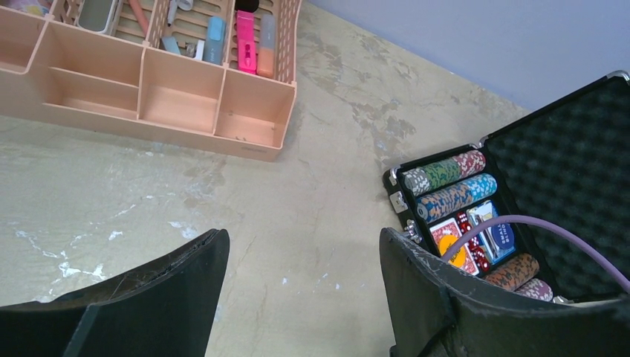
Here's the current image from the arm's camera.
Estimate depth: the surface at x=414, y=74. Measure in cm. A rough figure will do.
62 cm.
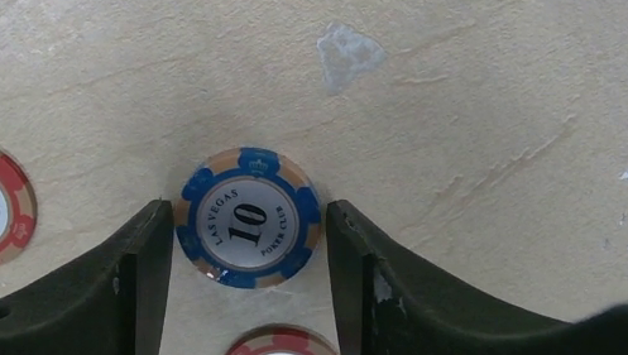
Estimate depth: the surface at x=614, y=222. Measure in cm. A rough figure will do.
16 cm.
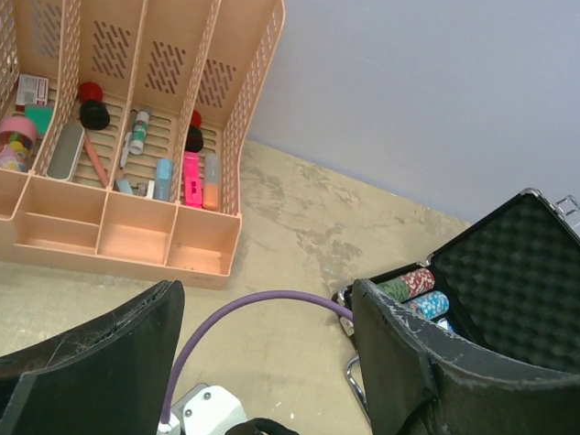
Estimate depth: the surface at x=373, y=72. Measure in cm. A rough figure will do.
63 cm.
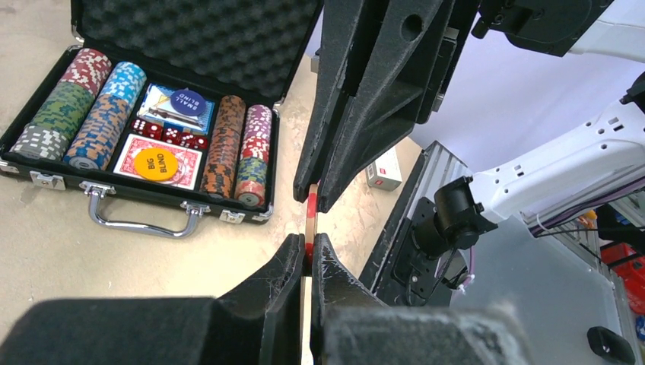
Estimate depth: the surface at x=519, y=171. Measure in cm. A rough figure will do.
42 cm.
